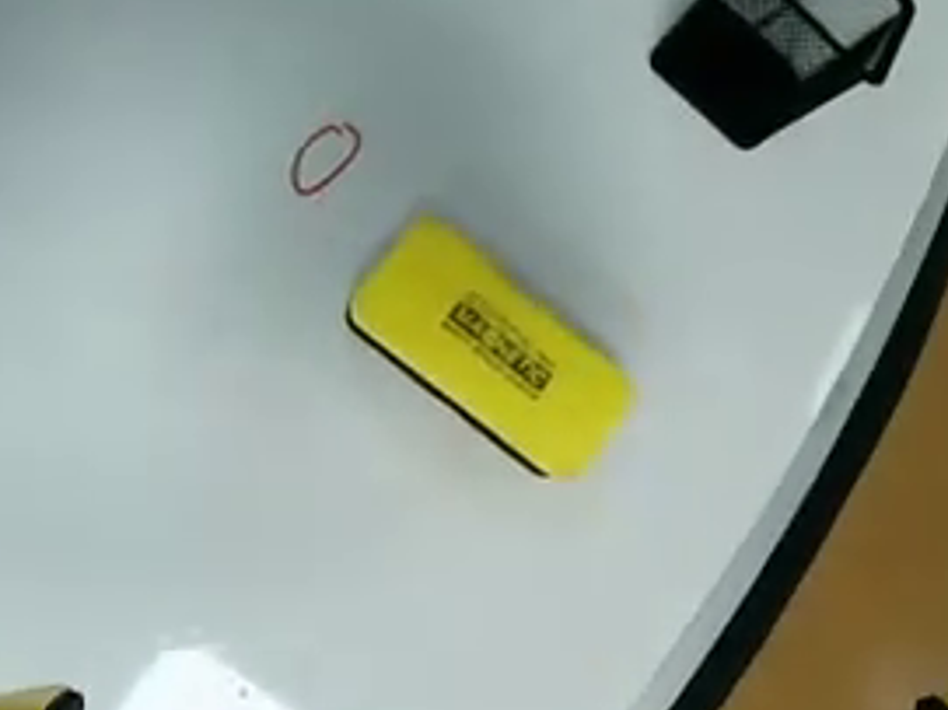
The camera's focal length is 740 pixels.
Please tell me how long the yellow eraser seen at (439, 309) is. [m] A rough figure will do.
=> 0.11 m.
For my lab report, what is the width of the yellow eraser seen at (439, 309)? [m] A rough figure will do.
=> 0.05 m.
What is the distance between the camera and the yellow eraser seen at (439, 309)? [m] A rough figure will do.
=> 0.27 m.
